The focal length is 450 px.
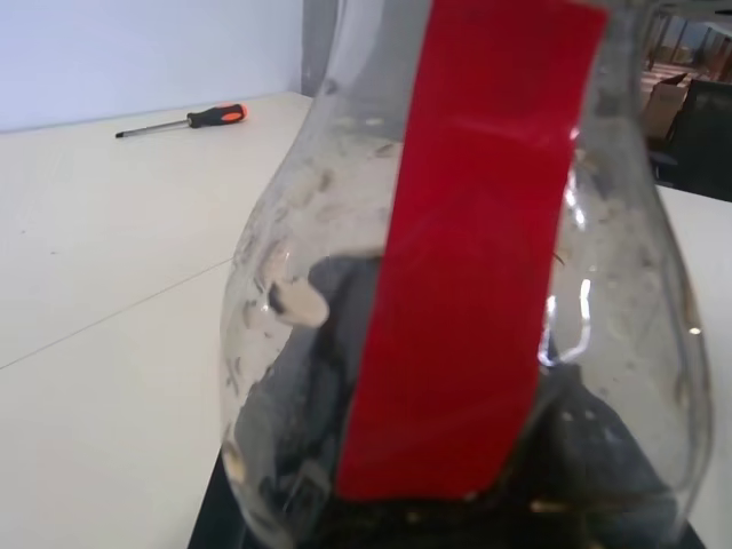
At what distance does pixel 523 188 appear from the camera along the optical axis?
6.3 centimetres

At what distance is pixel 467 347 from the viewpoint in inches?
2.43

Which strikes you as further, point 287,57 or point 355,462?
point 287,57

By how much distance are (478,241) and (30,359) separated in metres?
0.264

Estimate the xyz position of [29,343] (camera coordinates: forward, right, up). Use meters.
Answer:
(0.248, -0.185, -0.037)

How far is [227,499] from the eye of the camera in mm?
59

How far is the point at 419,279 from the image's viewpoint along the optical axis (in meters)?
0.062

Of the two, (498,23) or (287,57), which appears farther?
(287,57)

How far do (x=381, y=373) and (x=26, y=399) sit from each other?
0.228 m

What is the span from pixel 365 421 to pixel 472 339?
0.019 metres

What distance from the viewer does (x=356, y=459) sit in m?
0.062

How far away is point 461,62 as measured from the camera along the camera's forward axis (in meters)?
0.066

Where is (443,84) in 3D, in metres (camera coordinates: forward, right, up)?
(0.066, 0.011, 0.028)

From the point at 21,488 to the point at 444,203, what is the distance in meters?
0.210

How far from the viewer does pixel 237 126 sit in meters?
0.629

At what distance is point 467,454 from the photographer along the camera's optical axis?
6.2cm

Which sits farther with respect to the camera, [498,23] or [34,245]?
[34,245]
